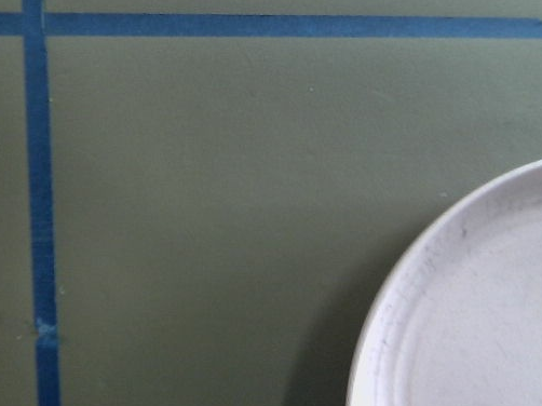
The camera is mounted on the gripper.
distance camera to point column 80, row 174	215 mm
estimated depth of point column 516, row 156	241 mm
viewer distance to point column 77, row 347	221 mm
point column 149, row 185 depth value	220 mm
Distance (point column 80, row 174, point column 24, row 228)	33 mm
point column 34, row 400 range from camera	220 mm
